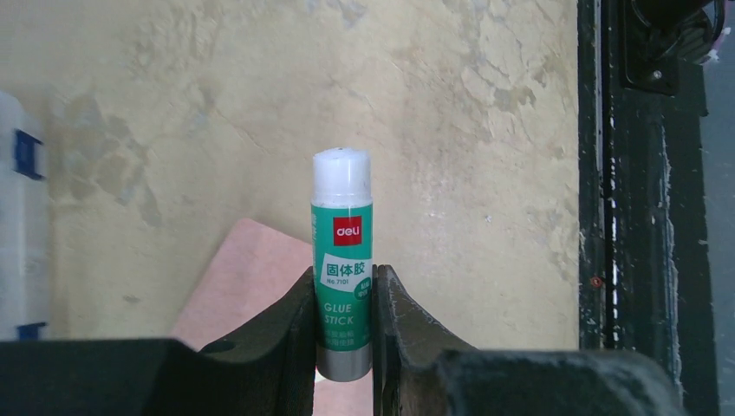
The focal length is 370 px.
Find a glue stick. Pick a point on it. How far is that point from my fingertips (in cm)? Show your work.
Where the fingertips would meet: pixel (353, 272), depth ≈ 14.8 cm
Glue stick: pixel (343, 198), depth ≈ 11.0 cm
Forward = object depth - fingertip depth = 11.0 - 14.8 = -3.8 cm
Right of the fingertips ≈ -0.1 cm
Down from the fingertips ≈ -2.8 cm
Total distance = sqrt(forward^2 + right^2 + down^2) = sqrt((-3.8)^2 + (-0.1)^2 + (-2.8)^2) = 4.7 cm
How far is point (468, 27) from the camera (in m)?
0.375
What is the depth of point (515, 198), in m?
0.349
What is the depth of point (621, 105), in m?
0.396
